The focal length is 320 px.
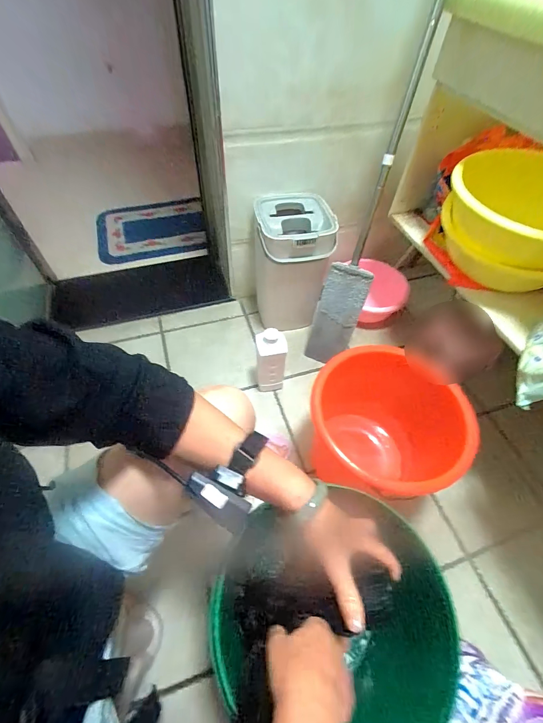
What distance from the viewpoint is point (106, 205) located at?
2165 millimetres

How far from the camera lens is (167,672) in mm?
628

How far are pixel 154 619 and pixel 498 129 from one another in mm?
1349

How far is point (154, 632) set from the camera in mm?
652

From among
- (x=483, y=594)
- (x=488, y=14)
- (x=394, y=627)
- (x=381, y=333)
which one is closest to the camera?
(x=394, y=627)

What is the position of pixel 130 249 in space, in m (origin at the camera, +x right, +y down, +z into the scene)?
(-0.604, -0.479, 1.375)

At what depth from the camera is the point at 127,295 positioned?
138.2 cm

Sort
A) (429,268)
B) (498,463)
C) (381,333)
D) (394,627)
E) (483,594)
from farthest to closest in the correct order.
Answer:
(429,268) → (381,333) → (498,463) → (483,594) → (394,627)

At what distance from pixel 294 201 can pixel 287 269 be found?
20.9 cm

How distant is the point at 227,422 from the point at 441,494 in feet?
2.465

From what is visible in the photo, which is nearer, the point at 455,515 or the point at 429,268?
the point at 455,515

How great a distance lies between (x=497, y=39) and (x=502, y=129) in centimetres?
19.8

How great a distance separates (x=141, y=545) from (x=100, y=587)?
0.063 metres

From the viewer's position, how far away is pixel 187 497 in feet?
1.356

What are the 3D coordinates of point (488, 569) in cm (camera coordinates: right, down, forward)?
(52.1, 50.0, 77.0)

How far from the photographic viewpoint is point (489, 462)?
0.964 m

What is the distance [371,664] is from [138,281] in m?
1.412

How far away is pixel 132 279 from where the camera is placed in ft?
4.517

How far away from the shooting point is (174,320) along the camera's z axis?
1.146 m

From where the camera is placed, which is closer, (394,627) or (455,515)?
(394,627)

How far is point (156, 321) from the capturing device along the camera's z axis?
114.4 centimetres

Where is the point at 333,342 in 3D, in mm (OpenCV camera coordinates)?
(197, -61, 1021)

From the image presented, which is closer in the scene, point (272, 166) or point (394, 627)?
point (394, 627)
